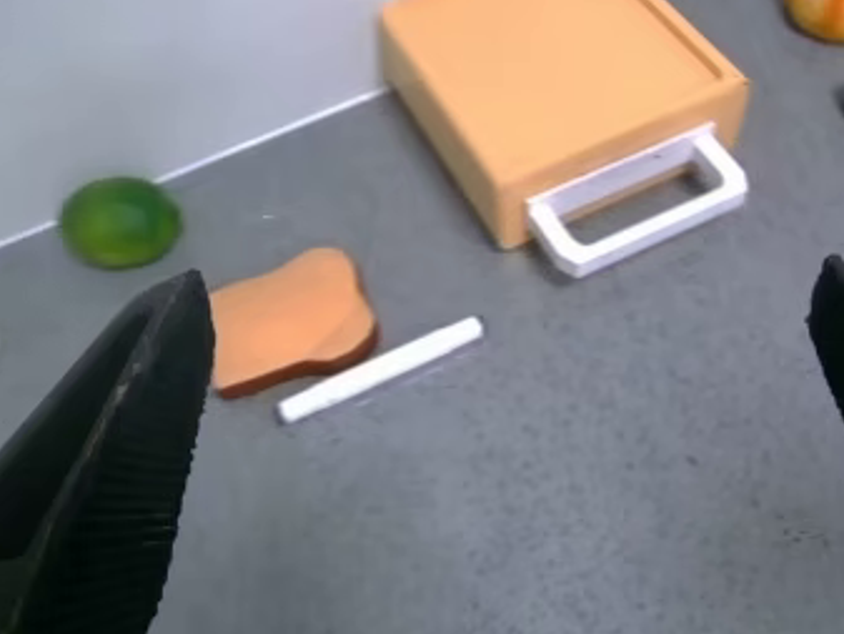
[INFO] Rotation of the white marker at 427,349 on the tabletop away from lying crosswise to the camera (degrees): 24 degrees
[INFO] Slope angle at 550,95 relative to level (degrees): 1 degree
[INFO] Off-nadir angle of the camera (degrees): 33 degrees
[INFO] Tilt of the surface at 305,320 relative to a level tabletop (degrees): 1 degree
